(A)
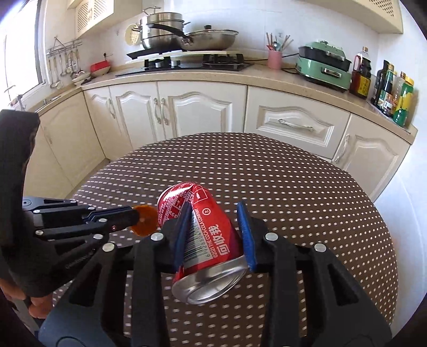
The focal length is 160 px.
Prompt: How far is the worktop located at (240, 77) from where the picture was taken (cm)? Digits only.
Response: 52

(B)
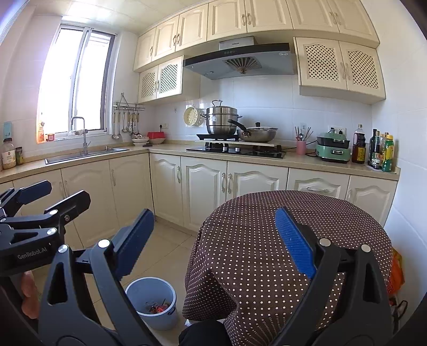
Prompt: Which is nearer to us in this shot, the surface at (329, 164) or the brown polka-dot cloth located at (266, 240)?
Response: brown polka-dot cloth located at (266, 240)

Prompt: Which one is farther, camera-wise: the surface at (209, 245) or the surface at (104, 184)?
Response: surface at (104, 184)

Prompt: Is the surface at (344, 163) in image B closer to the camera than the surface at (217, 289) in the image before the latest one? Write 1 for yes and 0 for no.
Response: 0

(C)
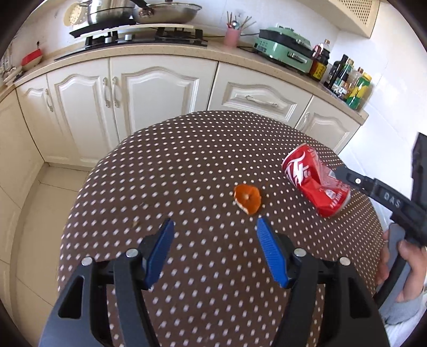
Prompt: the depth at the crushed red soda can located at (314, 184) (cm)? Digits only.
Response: 18

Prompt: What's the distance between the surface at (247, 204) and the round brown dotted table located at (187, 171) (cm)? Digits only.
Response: 8

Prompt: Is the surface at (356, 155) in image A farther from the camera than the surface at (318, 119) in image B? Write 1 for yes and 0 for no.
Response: 0

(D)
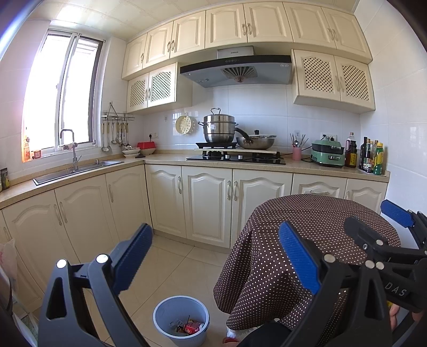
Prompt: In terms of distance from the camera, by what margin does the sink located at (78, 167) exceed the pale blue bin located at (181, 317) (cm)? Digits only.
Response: 46

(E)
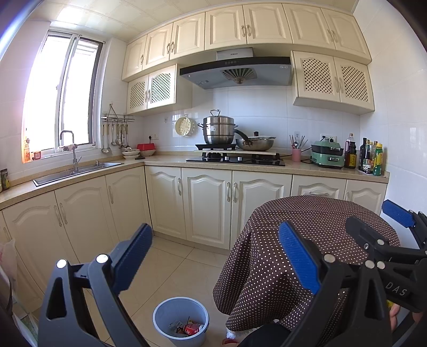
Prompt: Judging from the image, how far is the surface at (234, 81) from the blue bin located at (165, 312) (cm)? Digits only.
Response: 173

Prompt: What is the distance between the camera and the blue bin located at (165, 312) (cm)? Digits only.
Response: 57

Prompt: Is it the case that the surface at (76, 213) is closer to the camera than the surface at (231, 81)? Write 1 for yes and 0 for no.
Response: 1

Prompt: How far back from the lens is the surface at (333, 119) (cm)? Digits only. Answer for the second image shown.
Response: 113

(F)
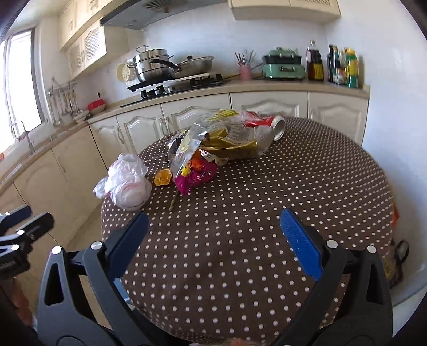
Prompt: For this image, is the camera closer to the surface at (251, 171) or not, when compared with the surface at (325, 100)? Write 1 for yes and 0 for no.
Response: 1

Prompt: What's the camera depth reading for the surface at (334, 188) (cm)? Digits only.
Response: 19

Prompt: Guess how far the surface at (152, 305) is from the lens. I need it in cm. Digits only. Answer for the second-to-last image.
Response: 75

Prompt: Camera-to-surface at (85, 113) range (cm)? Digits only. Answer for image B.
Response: 138

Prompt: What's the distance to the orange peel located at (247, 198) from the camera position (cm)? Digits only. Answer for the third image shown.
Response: 18

